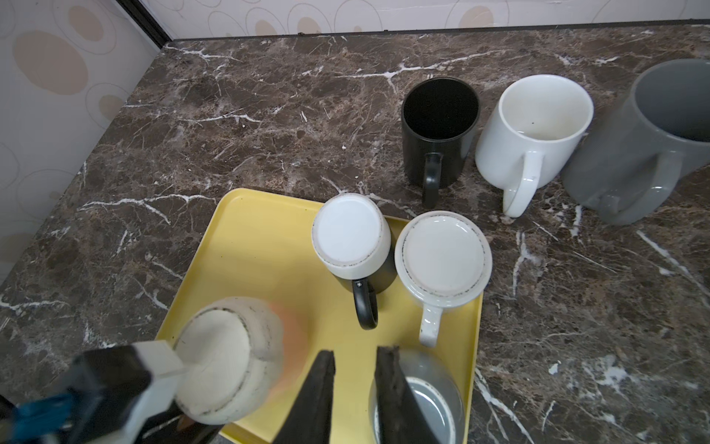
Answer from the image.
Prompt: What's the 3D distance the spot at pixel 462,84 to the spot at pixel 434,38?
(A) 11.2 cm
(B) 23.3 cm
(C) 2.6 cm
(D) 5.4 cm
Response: B

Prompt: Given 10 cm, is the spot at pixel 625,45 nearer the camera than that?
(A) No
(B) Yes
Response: A

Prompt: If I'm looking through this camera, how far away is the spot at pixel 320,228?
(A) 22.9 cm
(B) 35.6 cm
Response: A

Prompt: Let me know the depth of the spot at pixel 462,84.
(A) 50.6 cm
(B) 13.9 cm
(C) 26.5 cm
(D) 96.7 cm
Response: C

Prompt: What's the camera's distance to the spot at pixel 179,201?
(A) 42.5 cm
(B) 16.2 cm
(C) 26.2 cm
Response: A

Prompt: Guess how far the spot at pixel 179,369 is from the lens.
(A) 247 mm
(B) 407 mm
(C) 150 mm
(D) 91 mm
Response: C

